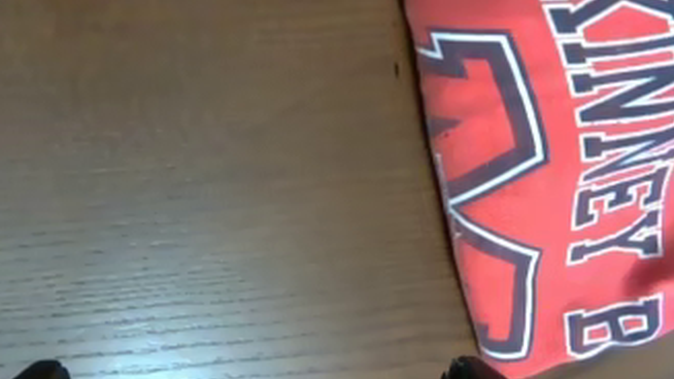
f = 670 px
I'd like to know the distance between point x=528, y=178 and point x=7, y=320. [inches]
8.2 in
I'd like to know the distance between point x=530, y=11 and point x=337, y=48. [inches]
2.9 in
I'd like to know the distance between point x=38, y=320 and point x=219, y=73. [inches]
4.6 in
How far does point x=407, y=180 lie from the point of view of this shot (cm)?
29.2 cm
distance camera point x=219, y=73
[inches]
10.0 in
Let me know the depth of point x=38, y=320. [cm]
24.7 cm
